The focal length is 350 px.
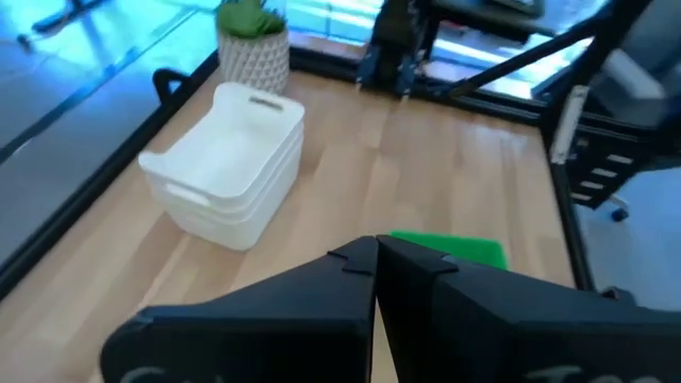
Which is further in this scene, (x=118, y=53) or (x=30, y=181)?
(x=118, y=53)

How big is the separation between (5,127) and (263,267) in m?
2.13

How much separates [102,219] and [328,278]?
0.54 metres

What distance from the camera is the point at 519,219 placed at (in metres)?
0.59

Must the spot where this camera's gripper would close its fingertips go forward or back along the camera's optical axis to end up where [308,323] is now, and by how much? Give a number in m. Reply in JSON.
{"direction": "back", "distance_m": 0.071}

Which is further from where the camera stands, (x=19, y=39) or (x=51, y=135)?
(x=19, y=39)

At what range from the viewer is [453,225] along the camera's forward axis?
0.56 metres

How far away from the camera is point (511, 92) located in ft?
2.70

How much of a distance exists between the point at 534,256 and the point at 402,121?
1.186 ft

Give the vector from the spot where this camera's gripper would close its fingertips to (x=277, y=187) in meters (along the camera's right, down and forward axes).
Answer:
(-0.104, -0.029, 0.379)

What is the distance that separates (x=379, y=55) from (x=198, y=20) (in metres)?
2.69

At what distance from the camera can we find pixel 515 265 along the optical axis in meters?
0.52

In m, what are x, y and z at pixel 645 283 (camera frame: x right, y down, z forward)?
(1.361, 0.399, 1.536)

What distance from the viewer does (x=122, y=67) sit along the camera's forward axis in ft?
7.29

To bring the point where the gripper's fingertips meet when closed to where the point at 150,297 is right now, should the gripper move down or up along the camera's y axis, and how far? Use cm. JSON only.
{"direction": "down", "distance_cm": 10.8}

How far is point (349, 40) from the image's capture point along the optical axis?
0.91m

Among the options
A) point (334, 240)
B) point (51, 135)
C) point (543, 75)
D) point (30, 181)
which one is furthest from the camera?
point (51, 135)

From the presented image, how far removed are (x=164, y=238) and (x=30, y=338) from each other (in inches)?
6.72

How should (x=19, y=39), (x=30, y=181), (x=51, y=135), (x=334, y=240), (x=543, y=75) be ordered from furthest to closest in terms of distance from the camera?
(x=19, y=39) > (x=51, y=135) > (x=30, y=181) > (x=543, y=75) > (x=334, y=240)

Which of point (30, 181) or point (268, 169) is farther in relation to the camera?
point (30, 181)

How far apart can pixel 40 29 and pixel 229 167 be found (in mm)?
2904

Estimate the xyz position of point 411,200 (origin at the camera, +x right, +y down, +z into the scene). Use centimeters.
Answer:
(11.5, 0.9, 58.4)

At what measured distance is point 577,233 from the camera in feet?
1.89

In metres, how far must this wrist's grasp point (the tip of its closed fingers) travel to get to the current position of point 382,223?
0.44

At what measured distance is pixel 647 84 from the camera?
1.09 metres

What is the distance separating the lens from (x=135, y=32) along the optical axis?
2.53 m

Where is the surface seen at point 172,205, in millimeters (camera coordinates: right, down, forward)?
(-217, 14, 436)
